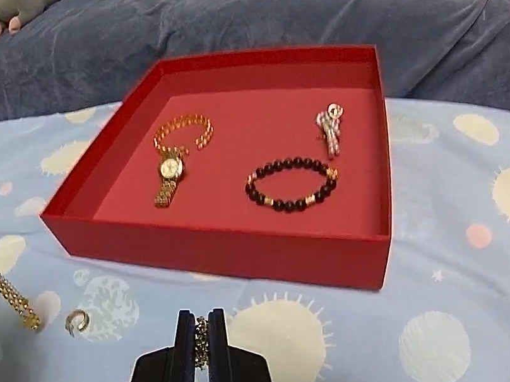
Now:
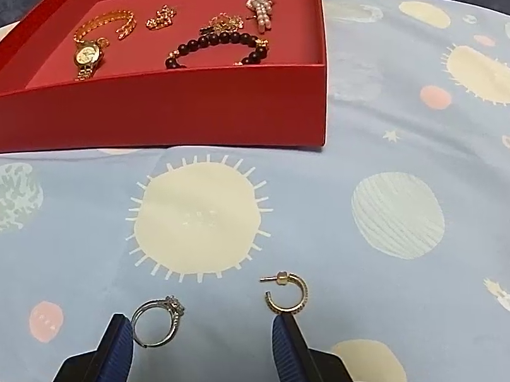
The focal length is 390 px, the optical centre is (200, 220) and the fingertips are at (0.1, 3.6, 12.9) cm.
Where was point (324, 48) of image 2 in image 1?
[390, 195]
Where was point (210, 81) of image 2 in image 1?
[295, 241]
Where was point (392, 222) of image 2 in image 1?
[429, 357]
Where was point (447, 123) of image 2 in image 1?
[485, 264]
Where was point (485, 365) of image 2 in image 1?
out of view
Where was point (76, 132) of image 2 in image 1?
[165, 256]
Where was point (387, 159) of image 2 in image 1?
[432, 299]
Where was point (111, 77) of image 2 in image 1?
[203, 228]
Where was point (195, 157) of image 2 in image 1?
[275, 294]
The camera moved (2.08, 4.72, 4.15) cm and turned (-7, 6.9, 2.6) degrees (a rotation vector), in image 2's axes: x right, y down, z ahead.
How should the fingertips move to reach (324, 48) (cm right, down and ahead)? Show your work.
In image 1: (390, 195)
Lens distortion: too large to triangulate
Estimated depth ≈ 15.6 cm
Right of the camera ≈ 5.5 cm
Down from the camera ≈ -7.7 cm
From the fingertips = (right, down, depth) - fingertips = (5.5, -7.7, 15.6) - (0.1, 3.6, 12.9) = (5.4, -11.3, 2.7) cm
Is that point where the fingertips would close? no
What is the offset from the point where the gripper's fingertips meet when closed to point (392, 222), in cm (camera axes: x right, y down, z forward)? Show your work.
In image 1: (429, 357)
Lens distortion: too large to triangulate
Estimated depth ≈ 16.1 cm
Right of the camera ≈ 8.7 cm
Down from the camera ≈ 0.1 cm
From the fingertips = (right, down, depth) - fingertips = (8.7, 0.1, 16.1) - (0.1, 3.6, 12.9) = (8.6, -3.5, 3.2) cm
Is that point where the fingertips would close? no
